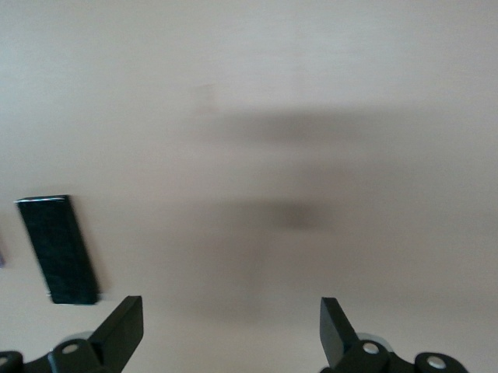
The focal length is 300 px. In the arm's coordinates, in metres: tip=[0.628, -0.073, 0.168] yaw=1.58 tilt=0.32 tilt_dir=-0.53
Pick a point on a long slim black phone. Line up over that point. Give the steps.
Long slim black phone: pixel (58, 249)
Going straight down, the gripper lands at: (269, 189)
Error right in the picture ≈ -0.272 m
Error up in the picture ≈ -0.091 m
Picture right, in the arm's axes = (cos(yaw), sin(yaw)) = (cos(1.58), sin(1.58)) = (-0.009, 1.000)
Picture up, in the arm's axes = (-sin(yaw), cos(yaw)) = (-1.000, -0.009)
Move = error right · picture right + error up · picture up = -0.272 · (-0.009, 1.000) + (-0.091) · (-1.000, -0.009) = (0.093, -0.271) m
Goal = tip + move = (0.628, -0.073) + (0.093, -0.271) = (0.721, -0.344) m
Length of the move = √(0.093² + (-0.271)²) = 0.287 m
Lined up before the move (within 0.02 m)? 0.287 ≥ 0.02, so no
